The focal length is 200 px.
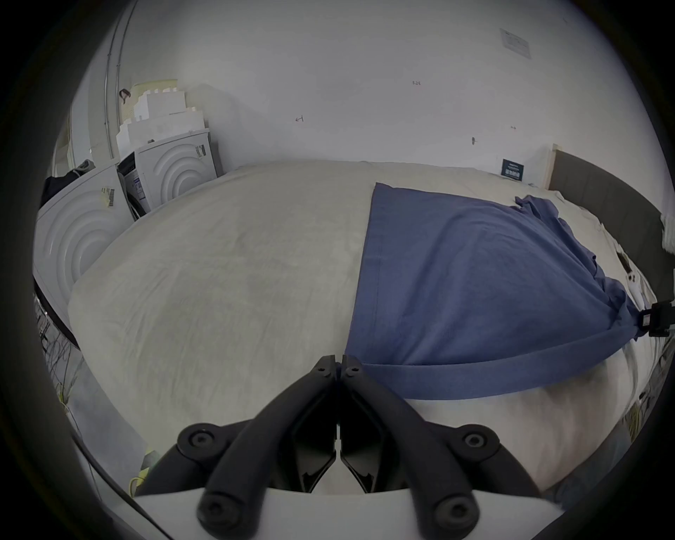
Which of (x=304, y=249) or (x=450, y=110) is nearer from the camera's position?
(x=304, y=249)

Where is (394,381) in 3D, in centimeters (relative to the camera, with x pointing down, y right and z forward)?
(7.7, 3.9, 12.1)

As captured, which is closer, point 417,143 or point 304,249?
point 304,249

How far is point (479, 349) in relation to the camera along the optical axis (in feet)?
0.455

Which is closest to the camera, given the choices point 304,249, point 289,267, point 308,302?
point 308,302

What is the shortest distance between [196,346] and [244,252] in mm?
164

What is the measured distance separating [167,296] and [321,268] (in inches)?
9.13

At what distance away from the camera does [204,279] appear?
0.802 ft

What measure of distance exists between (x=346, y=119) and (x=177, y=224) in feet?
3.131

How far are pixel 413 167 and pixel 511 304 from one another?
77.4cm

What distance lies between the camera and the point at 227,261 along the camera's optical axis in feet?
0.902

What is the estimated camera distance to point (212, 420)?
0.367ft

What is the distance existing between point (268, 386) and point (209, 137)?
1480mm

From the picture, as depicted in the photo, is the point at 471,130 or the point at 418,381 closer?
the point at 418,381

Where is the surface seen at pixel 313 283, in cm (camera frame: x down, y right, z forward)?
(1.5, -2.9, 23.1)

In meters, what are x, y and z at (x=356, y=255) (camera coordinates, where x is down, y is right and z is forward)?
(-0.021, 0.024, 0.268)

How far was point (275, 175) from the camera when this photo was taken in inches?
27.36

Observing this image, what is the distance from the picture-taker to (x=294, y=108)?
2.835 ft

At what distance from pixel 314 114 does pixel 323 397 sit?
1.224m

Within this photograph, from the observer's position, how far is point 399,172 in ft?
2.188

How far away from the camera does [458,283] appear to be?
0.199 meters

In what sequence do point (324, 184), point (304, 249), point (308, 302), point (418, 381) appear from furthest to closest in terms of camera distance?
point (324, 184) > point (304, 249) > point (308, 302) > point (418, 381)

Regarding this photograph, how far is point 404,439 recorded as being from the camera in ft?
0.147
